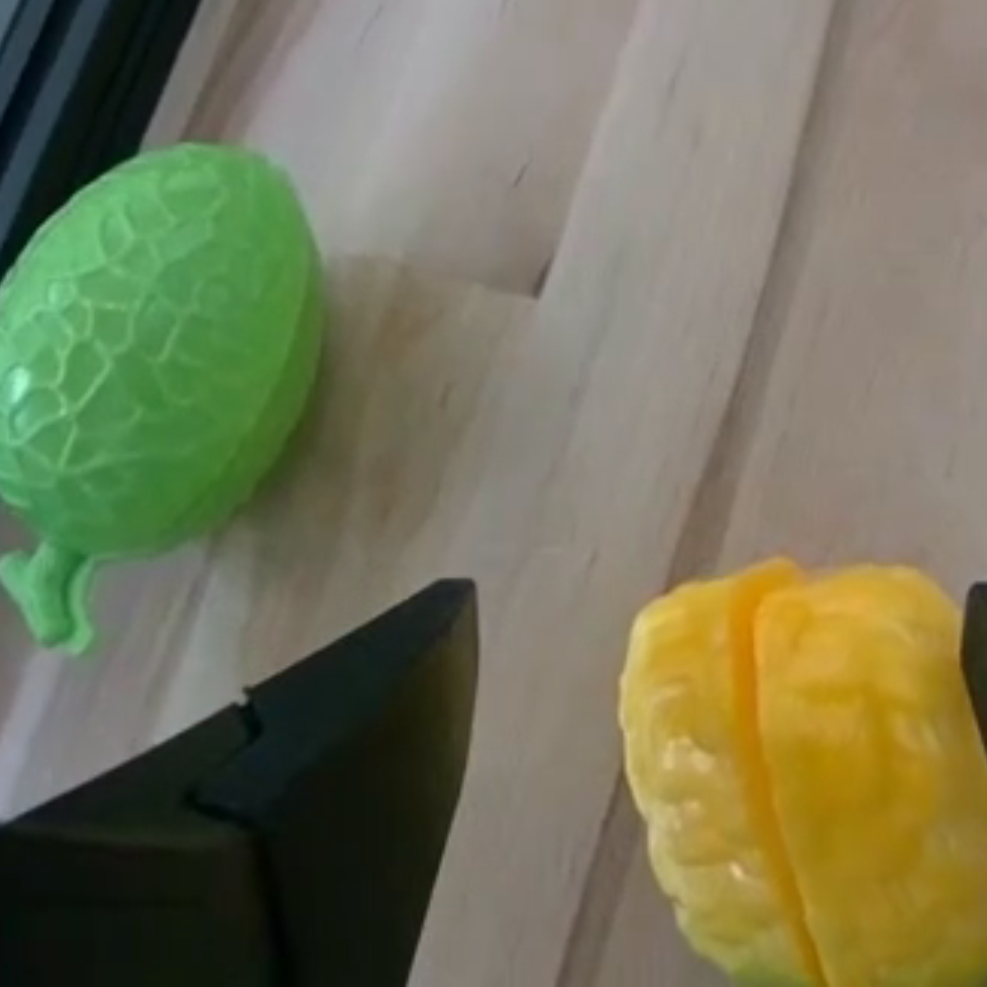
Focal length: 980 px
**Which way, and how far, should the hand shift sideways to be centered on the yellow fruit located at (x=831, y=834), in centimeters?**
Right by 1.2 centimeters

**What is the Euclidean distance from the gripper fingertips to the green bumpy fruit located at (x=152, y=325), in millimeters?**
93 millimeters

